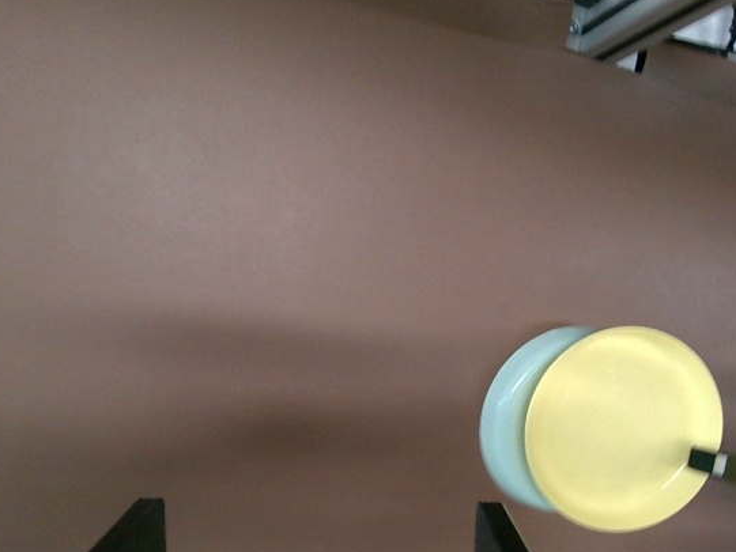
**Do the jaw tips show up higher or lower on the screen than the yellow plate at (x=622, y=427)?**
Lower

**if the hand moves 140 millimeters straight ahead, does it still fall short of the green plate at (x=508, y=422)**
Yes

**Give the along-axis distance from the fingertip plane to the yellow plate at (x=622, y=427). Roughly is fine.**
28 centimeters

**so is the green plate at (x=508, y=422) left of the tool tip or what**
No

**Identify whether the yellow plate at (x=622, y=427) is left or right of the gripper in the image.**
Right

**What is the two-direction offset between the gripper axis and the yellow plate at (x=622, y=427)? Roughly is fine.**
Right by 24 centimeters / down by 6 centimeters

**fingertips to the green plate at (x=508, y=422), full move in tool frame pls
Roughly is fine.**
Right by 14 centimeters / down by 6 centimeters / forward by 28 centimeters

